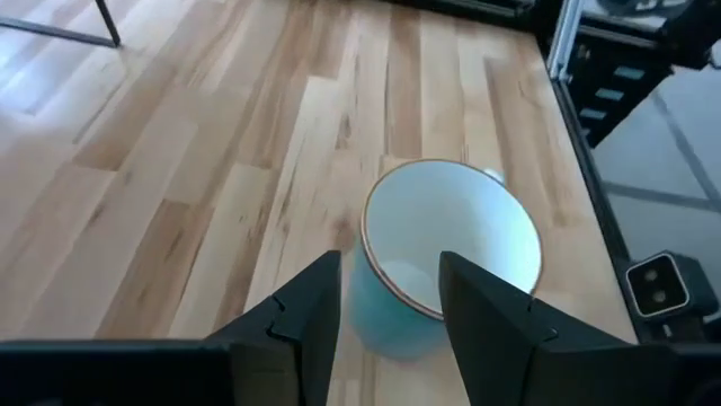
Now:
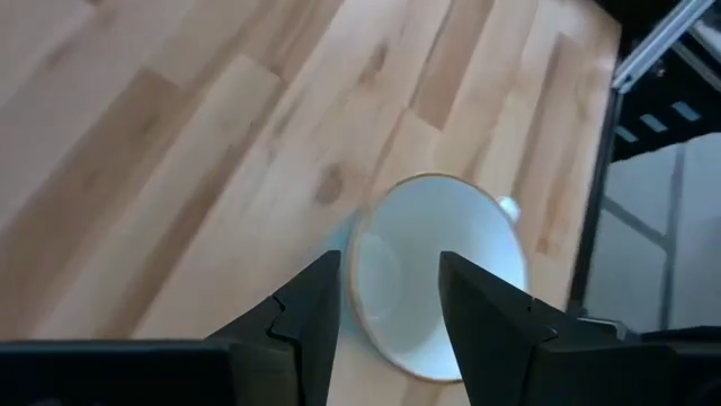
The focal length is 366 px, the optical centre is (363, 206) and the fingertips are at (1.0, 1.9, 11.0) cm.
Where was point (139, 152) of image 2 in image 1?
[175, 263]
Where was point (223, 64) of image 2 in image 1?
[224, 176]
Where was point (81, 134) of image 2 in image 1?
[127, 264]
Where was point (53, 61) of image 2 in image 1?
[93, 219]
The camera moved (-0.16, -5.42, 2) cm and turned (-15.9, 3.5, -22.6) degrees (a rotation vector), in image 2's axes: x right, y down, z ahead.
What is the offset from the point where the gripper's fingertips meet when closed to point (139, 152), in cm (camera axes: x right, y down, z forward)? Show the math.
In image 1: (175, 263)
Lens distortion: small
Without the rotation = (175, 263) rotated by (15.9, -3.5, 22.6) degrees = (154, 77)
Shift in y = 77 - 152 = -75 px
Pixels from centre = 77 - 206 = -129 px
Depth = (focal length × move down - pixels from centre × move ahead) / shift = (366 × (-5.42) - (-129) × 2) / (-75) = (-1983.72 - (-258)) / (-75) = -1725.72 / (-75) = 23.0 cm
Right of the camera ≈ -14.3 cm
Down from the camera ≈ -3.4 cm
From the fingertips = (right, down, depth) - fingertips = (-14.3, -3.4, 23.0) - (1.0, 1.9, 11.0) = (-15.3, -5.3, 12.0) cm
Is that point where the fingertips would close? no
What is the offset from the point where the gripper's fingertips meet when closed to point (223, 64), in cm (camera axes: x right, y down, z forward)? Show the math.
In image 1: (224, 176)
Lens distortion: small
Without the rotation = (224, 176) rotated by (15.9, -3.5, 22.6) degrees = (231, 5)
Shift in y = 5 - 64 = -59 px
Pixels from centre = 5 - 206 = -201 px
Depth = (focal length × move down - pixels from centre × move ahead) / shift = (366 × (-5.42) - (-201) × 2) / (-59) = (-1983.72 - (-402)) / (-59) = -1581.72 / (-59) = 26.8 cm
Right of the camera = (x - centre x) × depth / focal length = (223 - 363) × 26.8 / 366 = -10.3 cm
Down from the camera = (y - centre y) × depth / focal length = (64 - 206) × 26.8 / 366 = -10.4 cm
From the fingertips = (right, down, depth) - fingertips = (-10.3, -10.4, 26.8) - (1.0, 1.9, 11.0) = (-11.3, -12.3, 15.8) cm
Is that point where the fingertips would close? no
